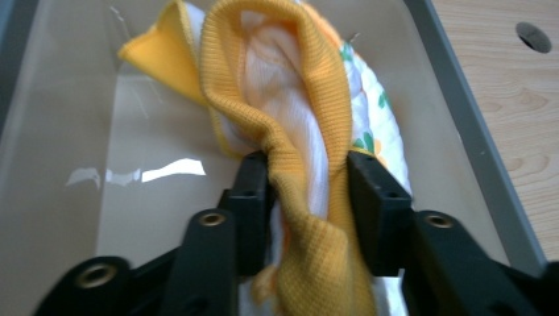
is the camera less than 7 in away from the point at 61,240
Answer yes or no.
Yes.
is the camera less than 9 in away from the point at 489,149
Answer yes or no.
Yes.
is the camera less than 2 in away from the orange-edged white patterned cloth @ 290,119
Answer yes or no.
No.
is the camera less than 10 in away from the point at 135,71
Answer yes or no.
Yes.
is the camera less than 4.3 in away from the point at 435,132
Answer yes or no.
No.
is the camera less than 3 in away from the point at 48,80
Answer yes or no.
No.
